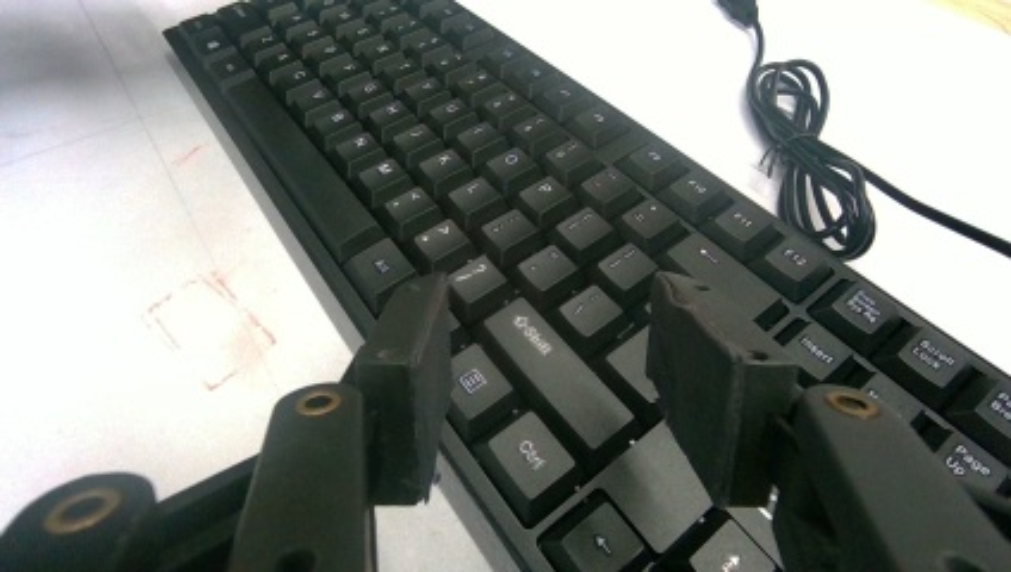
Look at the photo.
the Ctrl key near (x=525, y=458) is the destination; in depth from the camera, the keyboard near (x=439, y=160) goes closer
The keyboard near (x=439, y=160) is the target; the vertical direction the Ctrl key needs to travel in the image is up.
